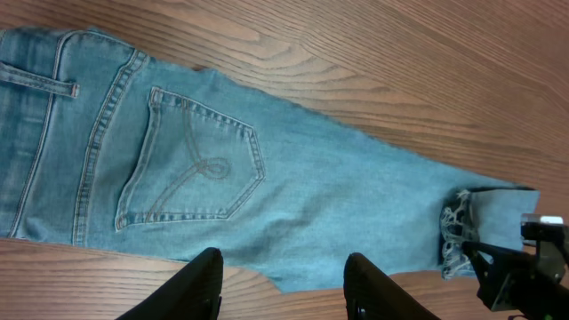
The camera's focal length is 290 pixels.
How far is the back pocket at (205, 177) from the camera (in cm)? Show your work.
Real size ≈ 12.5 cm
Edge pixels: (139, 158), (252, 192)
Size in pixels = √((252 - 139)² + (192 - 158)²) = 118 px
Distance = focal length × real size / size in pixels = 290 × 12.5 / 118 = 30.7 cm
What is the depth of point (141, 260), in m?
0.33
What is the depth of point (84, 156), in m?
0.25
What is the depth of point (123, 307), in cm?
33.8
